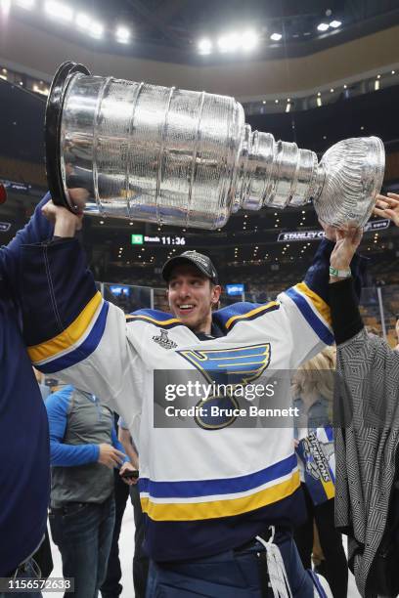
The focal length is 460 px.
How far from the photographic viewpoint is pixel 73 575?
1.73m

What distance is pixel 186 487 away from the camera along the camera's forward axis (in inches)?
37.2

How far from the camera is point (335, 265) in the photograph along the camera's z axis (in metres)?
1.09

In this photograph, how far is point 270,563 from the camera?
921mm

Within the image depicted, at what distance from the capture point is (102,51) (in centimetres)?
1170

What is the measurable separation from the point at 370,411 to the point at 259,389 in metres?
0.27

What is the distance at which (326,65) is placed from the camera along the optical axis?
1238 centimetres

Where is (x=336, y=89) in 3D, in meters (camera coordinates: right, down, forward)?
(3.85, -5.88, 12.98)

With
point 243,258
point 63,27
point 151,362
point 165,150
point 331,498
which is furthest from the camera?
point 243,258

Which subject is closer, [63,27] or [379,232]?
[63,27]

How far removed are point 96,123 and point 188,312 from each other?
56cm

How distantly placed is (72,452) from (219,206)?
1.37 m

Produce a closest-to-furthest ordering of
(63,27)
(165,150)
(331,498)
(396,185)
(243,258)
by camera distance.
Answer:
(165,150)
(331,498)
(63,27)
(396,185)
(243,258)

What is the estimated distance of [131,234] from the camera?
1567 centimetres

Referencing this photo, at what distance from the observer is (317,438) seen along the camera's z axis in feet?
7.02

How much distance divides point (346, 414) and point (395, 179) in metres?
15.4

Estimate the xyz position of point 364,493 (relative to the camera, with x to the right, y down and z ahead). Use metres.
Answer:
(0.39, 0.46, 1.08)

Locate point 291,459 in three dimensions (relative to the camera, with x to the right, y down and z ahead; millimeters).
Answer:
(213, 371, 1068)

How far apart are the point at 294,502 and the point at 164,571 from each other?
312 millimetres

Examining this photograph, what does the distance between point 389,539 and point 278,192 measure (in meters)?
0.81

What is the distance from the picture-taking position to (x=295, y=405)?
83.4 inches

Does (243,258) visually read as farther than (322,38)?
Yes
